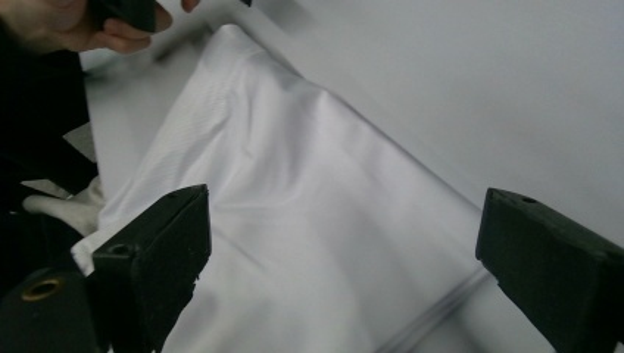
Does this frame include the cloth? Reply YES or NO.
YES

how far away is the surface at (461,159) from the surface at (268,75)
0.117 meters

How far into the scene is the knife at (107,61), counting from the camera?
This image doesn't seem to have a knife in it.

